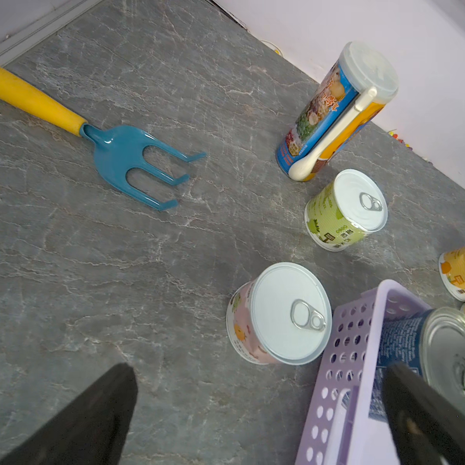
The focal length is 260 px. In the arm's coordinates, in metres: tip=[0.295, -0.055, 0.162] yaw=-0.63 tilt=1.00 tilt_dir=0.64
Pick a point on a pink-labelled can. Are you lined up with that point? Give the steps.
Pink-labelled can: pixel (278, 314)
Where the gripper would land if lowered straight down: (180, 372)
Offset right in the image ≈ 0.061 m
Offset up in the image ≈ 0.040 m
Image right, in the arm's axes = (cos(yaw), sin(yaw)) = (cos(-0.63), sin(-0.63)) = (0.808, -0.589)
Image up, in the arm's axes = (-sin(yaw), cos(yaw)) = (0.589, 0.808)
Move = offset right · image right + offset up · image up = 0.061 · (0.808, -0.589) + 0.040 · (0.589, 0.808) = (0.073, -0.004) m
Goal = tip + move = (0.295, -0.055) + (0.073, -0.004) = (0.368, -0.059) m
Length of the move = √(0.073² + (-0.004)²) = 0.073 m
Lined up (within 0.02 m)? 0.073 ≥ 0.02, so no
